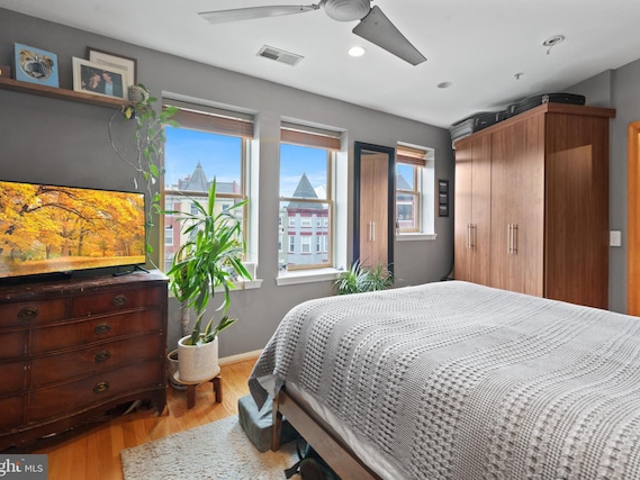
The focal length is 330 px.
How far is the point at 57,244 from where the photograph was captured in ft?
6.40

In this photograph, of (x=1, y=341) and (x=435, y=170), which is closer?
(x=1, y=341)

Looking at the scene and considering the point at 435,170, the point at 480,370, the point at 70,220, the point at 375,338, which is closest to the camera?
the point at 480,370

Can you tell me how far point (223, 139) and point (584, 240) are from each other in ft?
10.9

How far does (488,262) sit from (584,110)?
158 cm

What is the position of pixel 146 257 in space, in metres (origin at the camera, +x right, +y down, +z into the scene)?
(-1.31, 0.14, 2.52)

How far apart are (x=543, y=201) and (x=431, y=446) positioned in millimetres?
2648

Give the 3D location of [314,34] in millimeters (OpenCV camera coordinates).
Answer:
(-36, -1433, 2274)

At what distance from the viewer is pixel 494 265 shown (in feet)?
10.9

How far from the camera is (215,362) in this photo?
230 centimetres

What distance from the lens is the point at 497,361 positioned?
100 centimetres

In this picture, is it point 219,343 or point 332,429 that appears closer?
point 332,429

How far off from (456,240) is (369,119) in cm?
175

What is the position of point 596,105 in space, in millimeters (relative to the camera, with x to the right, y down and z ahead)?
(2486, -1210, 2851)

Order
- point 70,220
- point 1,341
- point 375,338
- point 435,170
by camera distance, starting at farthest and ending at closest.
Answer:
point 435,170 > point 70,220 > point 1,341 > point 375,338

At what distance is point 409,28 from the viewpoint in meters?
2.19

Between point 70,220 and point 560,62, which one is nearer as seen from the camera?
point 70,220

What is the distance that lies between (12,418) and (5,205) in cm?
109

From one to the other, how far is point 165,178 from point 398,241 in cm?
261

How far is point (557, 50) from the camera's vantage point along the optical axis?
243 cm

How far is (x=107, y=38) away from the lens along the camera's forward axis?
2.38m

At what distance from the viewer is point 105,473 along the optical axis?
5.38 ft

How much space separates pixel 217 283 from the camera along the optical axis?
2.38 metres
